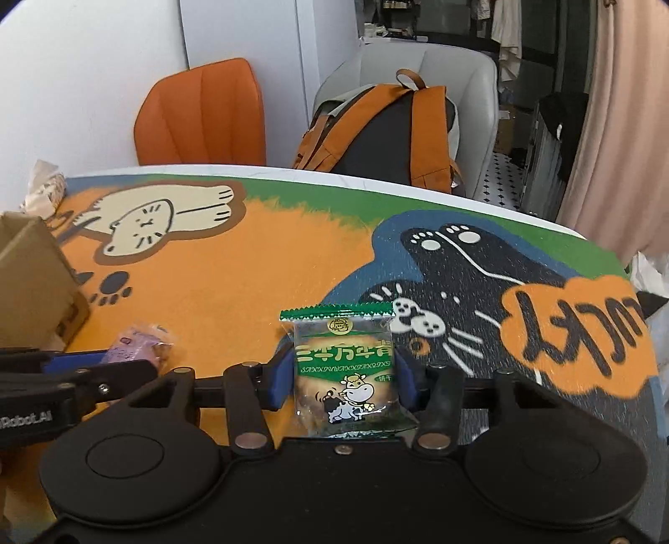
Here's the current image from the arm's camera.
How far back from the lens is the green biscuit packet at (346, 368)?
0.128 metres
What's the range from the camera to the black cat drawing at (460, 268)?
0.224 metres
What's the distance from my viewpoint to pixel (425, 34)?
2.119 metres
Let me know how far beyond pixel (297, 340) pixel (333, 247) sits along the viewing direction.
0.112 metres
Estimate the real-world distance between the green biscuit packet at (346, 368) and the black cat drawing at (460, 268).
0.137 metres
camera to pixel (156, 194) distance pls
0.362 metres
